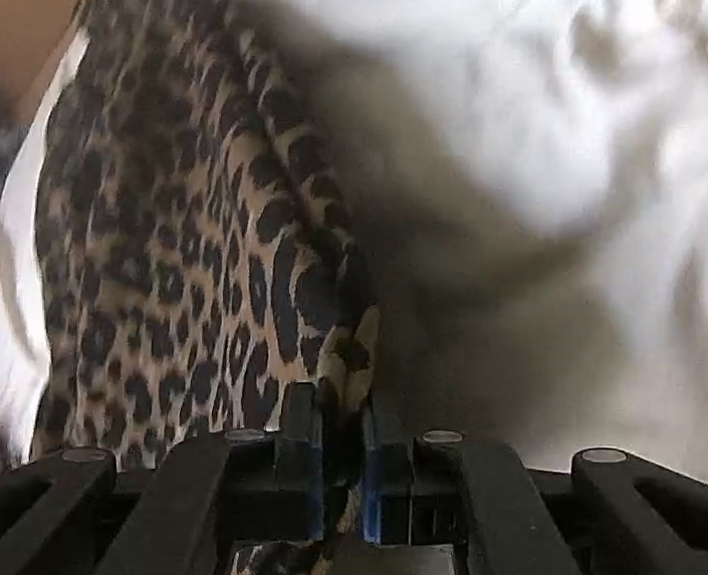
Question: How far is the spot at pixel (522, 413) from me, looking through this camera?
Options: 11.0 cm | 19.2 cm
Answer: 19.2 cm

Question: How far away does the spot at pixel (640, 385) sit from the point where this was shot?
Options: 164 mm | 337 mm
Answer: 164 mm

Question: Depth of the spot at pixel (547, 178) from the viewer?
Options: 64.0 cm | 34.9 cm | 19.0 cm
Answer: 19.0 cm

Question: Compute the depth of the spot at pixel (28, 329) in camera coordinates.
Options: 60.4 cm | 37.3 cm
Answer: 60.4 cm

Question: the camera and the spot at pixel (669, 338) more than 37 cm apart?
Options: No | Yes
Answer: No

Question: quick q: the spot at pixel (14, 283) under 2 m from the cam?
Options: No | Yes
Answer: Yes

